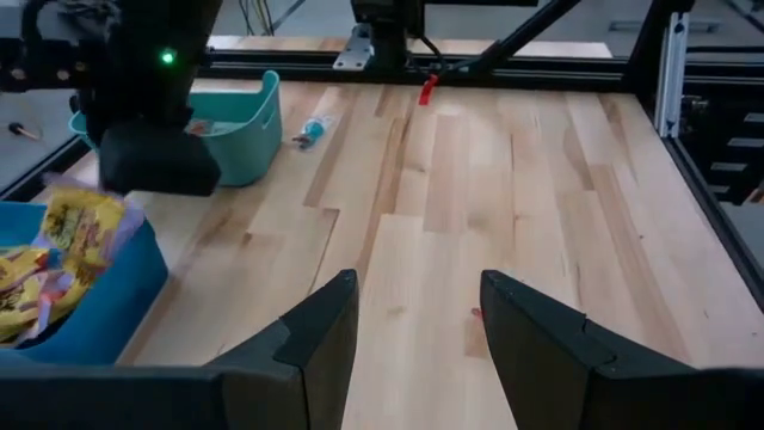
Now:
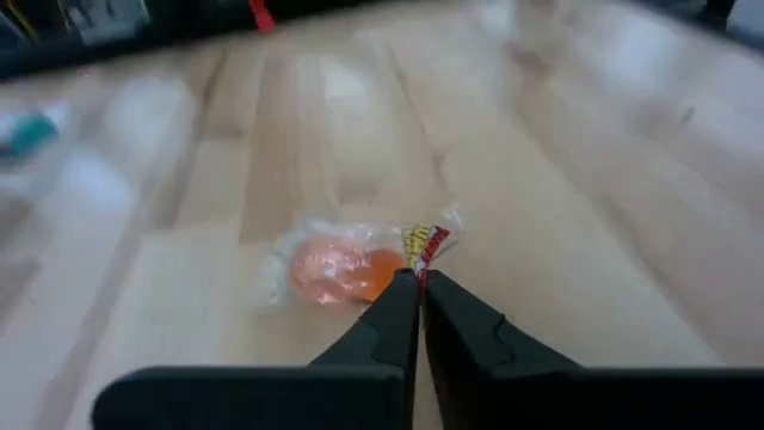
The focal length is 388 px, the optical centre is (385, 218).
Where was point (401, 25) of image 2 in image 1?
[524, 116]
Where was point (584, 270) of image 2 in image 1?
[553, 284]
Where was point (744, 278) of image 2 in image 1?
[607, 306]
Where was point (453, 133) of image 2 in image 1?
[527, 207]
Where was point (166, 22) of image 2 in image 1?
[381, 71]
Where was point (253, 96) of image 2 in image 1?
[430, 144]
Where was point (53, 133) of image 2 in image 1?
[323, 132]
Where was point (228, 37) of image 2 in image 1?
[414, 85]
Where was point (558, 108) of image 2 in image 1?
[583, 210]
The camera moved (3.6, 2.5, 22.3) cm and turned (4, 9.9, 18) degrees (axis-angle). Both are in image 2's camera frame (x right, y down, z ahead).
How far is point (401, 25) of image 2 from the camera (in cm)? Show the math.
Match in image 1: (524, 116)
Lens distortion: small
Corrected for the turn = (524, 116) rotated by (-4, -9.9, -18) degrees = (420, 122)
Shift in y = 122 - 25 = 97 px
Pixels from centre = 122 - 218 = -96 px
Depth = (focal length * move down - pixels from centre * move ahead) / shift = (388 * 2.5 - (-96) * 22.3) / 97 = (970 - (-2140.8)) / 97 = 3110.8 / 97 = 32.1 cm
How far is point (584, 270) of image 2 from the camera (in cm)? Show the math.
Match in image 1: (553, 284)
Lens distortion: small
Corrected for the turn = (553, 284) rotated by (-4, -9.9, -18) degrees = (496, 264)
Shift in x = 496 - 584 = -88 px
Pixels from centre = 496 - 385 = 111 px
Depth = (focal length * move right - pixels from centre * move ahead) / shift = (388 * 3.6 - 111 * 22.3) / (-88) = (1396.8 - 2475.3) / (-88) = -1078.5 / (-88) = 12.3 cm
